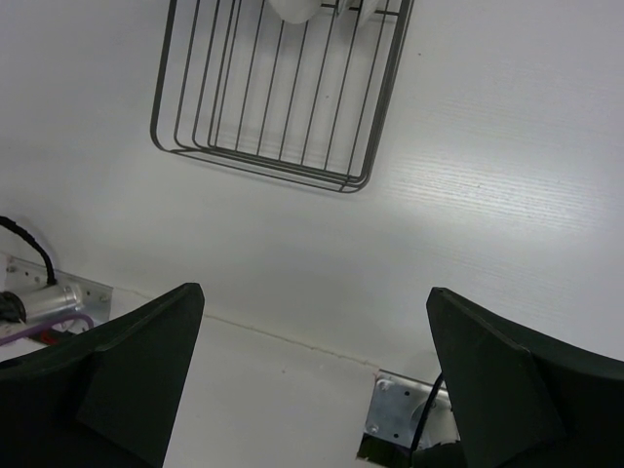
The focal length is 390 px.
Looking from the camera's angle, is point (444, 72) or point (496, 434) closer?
point (496, 434)

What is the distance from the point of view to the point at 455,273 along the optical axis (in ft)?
1.532

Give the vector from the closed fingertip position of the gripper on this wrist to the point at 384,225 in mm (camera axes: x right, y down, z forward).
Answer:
(85, -38, 332)

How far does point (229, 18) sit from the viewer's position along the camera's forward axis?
0.493m

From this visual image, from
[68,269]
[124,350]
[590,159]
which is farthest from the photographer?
[68,269]

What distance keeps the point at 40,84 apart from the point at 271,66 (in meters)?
0.372

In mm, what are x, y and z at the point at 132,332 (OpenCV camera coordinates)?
(-46, 23, 94)

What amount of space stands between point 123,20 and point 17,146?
26.7 centimetres

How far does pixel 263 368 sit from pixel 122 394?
1.541 feet

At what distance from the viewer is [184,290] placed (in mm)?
134

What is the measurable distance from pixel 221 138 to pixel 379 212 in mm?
234

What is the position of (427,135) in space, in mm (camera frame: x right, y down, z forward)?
(130, -124, 458)

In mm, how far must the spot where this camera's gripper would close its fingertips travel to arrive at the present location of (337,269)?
352

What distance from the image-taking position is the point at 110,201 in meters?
0.569

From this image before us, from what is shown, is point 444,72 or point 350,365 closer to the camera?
point 444,72

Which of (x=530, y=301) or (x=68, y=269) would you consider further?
(x=68, y=269)

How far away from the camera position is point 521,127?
43.3 centimetres

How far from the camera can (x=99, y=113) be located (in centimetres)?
55.8

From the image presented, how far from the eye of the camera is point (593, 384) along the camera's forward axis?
61 mm

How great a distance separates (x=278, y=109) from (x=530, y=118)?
0.302 metres

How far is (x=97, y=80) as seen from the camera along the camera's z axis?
1.811 feet

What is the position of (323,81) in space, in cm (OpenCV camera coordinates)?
(0.5, -19.7, 48.0)

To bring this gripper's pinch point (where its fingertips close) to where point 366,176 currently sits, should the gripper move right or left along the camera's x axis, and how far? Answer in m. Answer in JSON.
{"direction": "right", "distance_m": 0.061}

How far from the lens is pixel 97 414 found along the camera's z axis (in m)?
0.078

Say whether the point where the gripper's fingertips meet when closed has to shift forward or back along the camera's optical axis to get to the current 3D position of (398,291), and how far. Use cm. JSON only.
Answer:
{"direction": "forward", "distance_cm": 33.6}

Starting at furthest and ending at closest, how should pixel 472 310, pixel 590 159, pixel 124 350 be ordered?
pixel 590 159 > pixel 472 310 > pixel 124 350

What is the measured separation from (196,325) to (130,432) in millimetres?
54
